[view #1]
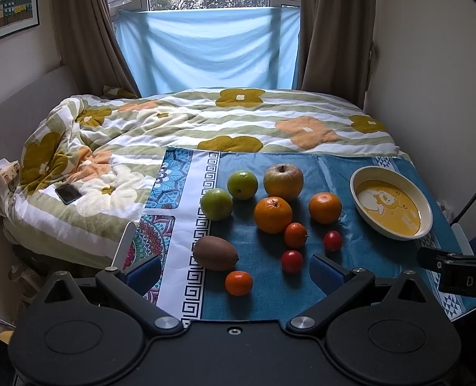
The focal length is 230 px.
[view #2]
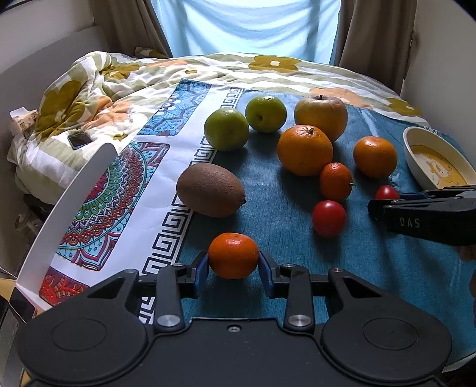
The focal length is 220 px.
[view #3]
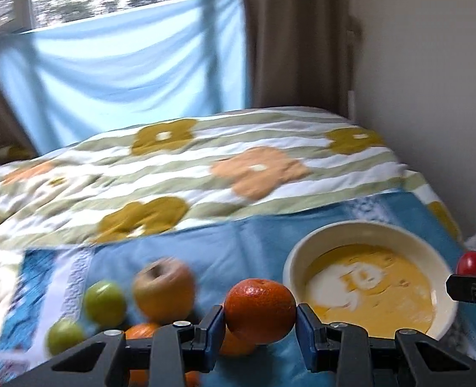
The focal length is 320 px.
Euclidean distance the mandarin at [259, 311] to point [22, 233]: 39.7 inches.
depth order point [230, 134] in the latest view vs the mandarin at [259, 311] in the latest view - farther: Point [230, 134] in the latest view.
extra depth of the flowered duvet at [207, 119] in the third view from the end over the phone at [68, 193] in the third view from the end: 15.2 inches.
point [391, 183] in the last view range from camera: 32.9 inches.
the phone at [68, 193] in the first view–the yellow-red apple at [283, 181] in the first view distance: 31.8 inches.
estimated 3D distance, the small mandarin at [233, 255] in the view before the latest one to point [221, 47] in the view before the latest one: 66.7 inches.
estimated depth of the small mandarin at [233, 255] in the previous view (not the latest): 5.4 inches.
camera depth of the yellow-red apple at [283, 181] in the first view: 15.4 inches.
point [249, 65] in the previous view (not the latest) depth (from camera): 40.2 inches.
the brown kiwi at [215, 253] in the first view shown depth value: 12.2 inches.
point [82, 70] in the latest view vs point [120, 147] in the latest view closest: Point [120, 147] in the latest view.
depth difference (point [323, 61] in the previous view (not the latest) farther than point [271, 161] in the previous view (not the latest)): 41.0 inches.
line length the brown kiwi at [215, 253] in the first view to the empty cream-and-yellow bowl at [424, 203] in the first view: 17.8 inches.
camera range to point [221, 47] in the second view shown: 52.4 inches.
